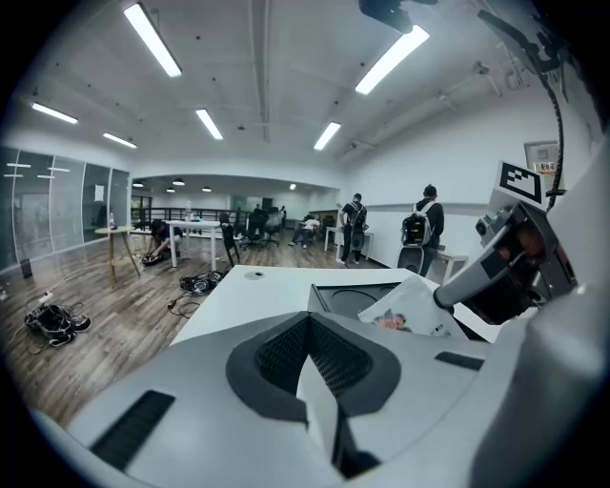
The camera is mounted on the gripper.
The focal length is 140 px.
[request] What's the camera's distance to the spot at (356, 224)? Roughly is fine.
[reply] around 3.0 meters
[request] Let me check the distance from the spot at (346, 297) to the spot at (384, 210). Roughly is fine.
[reply] around 3.3 meters
[request] Please compare the spot at (279, 205) and the spot at (213, 152) and say which is nearer to the camera.
[reply] the spot at (213, 152)
[request] Taking the spot at (361, 352) as the reference, how far behind it is the spot at (346, 297) in depth? Roughly is fine.
[reply] around 0.2 meters
[request] Need to know if the spot at (319, 159) is further from the camera than the spot at (384, 210).
[reply] yes
